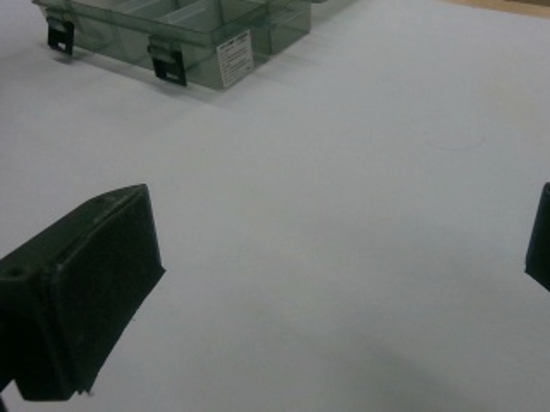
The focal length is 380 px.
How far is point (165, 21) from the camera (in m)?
0.257
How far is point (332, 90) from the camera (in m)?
0.266
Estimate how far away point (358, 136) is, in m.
0.228
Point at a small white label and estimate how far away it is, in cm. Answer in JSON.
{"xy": [236, 48], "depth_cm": 25.8}
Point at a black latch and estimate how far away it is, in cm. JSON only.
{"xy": [62, 30], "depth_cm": 29.2}
